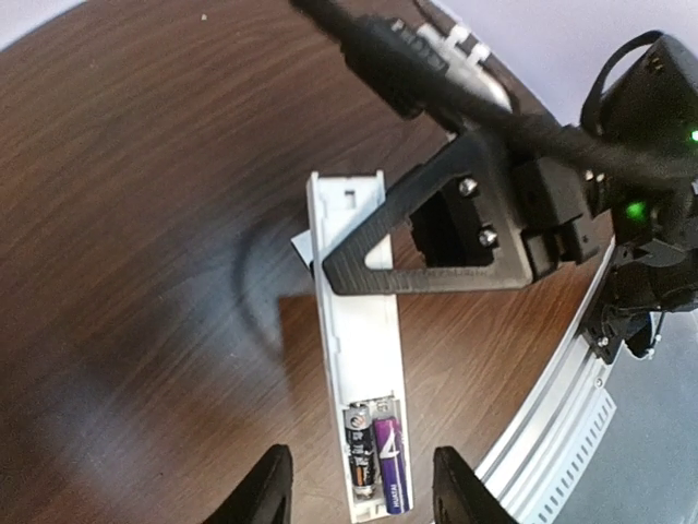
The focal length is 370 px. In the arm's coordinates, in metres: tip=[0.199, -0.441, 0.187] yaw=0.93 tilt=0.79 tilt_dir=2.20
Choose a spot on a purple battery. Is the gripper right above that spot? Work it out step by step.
Purple battery: at (388, 433)
Spot straight below the gripper: (294, 418)
Error right in the picture ≈ 0.024 m
Error up in the picture ≈ 0.003 m
Picture right, in the arm's axes = (cos(yaw), sin(yaw)) = (cos(0.93), sin(0.93)) = (0.598, 0.802)
Picture up, in the arm's axes = (-sin(yaw), cos(yaw)) = (-0.802, 0.598)
Move = error right × picture right + error up × picture up = 0.024 × (0.598, 0.802) + 0.003 × (-0.802, 0.598) = (0.012, 0.021) m
Goal = tip + move = (0.199, -0.441) + (0.012, 0.021) = (0.211, -0.420) m
Length of the move = √(0.012² + 0.021²) = 0.024 m
Lined up (within 0.02 m)? 0.024 ≥ 0.02, so no
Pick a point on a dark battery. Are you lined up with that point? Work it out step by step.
Dark battery: at (357, 417)
Spot straight below the gripper: (294, 418)
Error right in the picture ≈ 0.010 m
Error up in the picture ≈ 0.010 m
Picture right, in the arm's axes = (cos(yaw), sin(yaw)) = (cos(0.93), sin(0.93)) = (0.598, 0.802)
Picture up, in the arm's axes = (-sin(yaw), cos(yaw)) = (-0.802, 0.598)
Move = error right × picture right + error up × picture up = 0.010 × (0.598, 0.802) + 0.010 × (-0.802, 0.598) = (-0.002, 0.014) m
Goal = tip + move = (0.199, -0.441) + (-0.002, 0.014) = (0.197, -0.427) m
Length of the move = √((-0.002)² + 0.014²) = 0.014 m
Lined up (within 0.02 m)? 0.014 < 0.02, so yes
